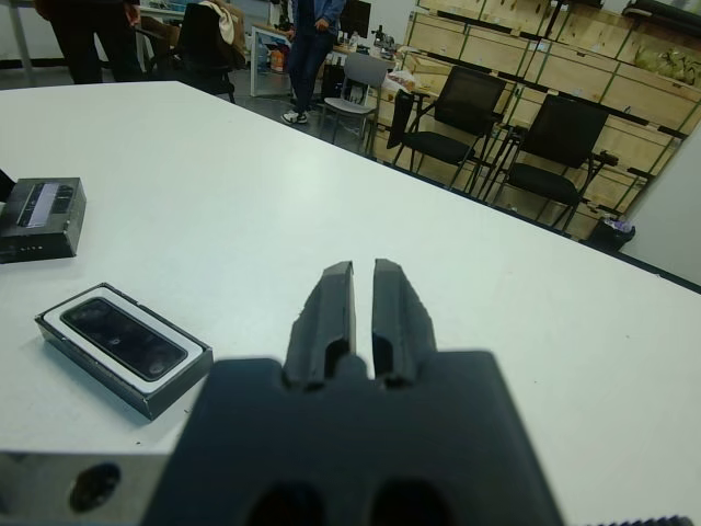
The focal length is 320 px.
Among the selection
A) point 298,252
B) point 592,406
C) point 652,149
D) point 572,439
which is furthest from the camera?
point 652,149

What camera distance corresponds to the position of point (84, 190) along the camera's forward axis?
0.370 metres

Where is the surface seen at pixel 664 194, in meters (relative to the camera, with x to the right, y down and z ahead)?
(1.993, -0.571, 2.099)

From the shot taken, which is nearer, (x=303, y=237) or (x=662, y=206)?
(x=303, y=237)

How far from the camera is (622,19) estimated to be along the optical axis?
193.8cm

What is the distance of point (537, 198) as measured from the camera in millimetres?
2383

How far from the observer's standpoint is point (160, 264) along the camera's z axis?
30.5 centimetres

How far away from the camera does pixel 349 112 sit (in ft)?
7.908

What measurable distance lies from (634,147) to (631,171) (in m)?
0.157

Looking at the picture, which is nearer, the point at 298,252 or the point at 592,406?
the point at 592,406

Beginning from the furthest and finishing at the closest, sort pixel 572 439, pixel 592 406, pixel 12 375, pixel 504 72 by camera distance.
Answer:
pixel 504 72 > pixel 592 406 > pixel 572 439 > pixel 12 375

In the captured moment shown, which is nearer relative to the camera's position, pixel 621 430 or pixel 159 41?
pixel 621 430

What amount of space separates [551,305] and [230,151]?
0.539 m

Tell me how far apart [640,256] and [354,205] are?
2.697m

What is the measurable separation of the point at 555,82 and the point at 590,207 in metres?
0.910

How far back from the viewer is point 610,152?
7.199ft

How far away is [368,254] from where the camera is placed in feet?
1.299

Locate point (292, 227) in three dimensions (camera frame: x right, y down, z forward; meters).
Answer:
(-0.086, -0.068, 0.408)

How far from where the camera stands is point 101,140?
1.566 feet

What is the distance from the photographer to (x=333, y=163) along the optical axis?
24.00 inches

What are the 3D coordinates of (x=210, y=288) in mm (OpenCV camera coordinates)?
(-137, 7, 295)

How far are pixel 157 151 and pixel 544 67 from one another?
2.643 m

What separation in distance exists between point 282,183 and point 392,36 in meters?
3.479
